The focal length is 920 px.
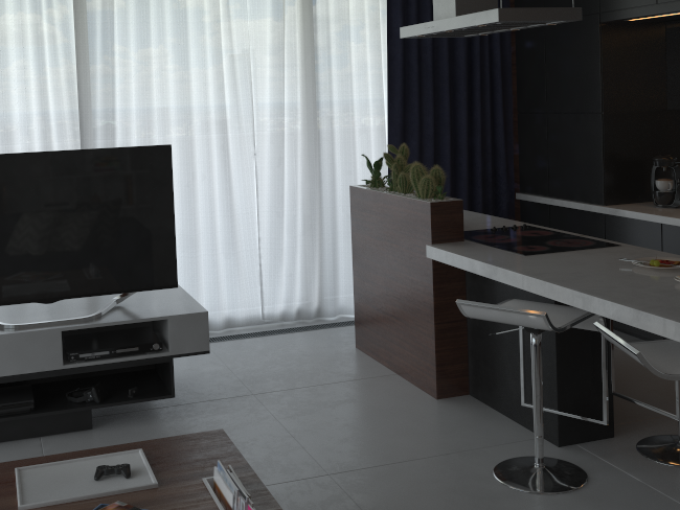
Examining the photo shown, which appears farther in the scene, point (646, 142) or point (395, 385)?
point (646, 142)

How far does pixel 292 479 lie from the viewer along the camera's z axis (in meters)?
3.75

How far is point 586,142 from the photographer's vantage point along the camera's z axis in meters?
5.79

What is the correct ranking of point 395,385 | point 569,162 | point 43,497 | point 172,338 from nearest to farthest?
1. point 43,497
2. point 172,338
3. point 395,385
4. point 569,162

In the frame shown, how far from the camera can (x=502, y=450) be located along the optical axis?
13.1ft

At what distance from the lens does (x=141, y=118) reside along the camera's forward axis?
5.62 m

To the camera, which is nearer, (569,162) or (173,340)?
(173,340)

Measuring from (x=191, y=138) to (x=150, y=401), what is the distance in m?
1.79

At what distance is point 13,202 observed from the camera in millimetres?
4180

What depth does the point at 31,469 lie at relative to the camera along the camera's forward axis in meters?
2.99

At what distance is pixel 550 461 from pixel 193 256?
9.15 ft

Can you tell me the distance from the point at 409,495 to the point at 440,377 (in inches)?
43.8

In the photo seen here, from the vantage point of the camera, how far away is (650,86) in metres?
5.71

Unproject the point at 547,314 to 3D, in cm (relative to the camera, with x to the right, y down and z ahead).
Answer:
(78, 22, 360)

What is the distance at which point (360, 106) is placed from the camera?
6.18 metres

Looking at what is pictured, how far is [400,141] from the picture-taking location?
6217 millimetres

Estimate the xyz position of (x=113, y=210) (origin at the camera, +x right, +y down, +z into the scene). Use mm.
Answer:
(-1078, -209, 4352)

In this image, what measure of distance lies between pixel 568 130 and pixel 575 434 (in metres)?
2.49

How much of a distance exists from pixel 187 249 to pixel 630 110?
287cm

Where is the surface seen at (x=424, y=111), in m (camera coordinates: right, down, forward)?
(0.58, -0.98, 6.28)

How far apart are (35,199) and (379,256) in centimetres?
188

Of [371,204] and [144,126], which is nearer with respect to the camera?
[371,204]

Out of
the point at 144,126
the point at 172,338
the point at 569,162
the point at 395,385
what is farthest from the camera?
the point at 569,162
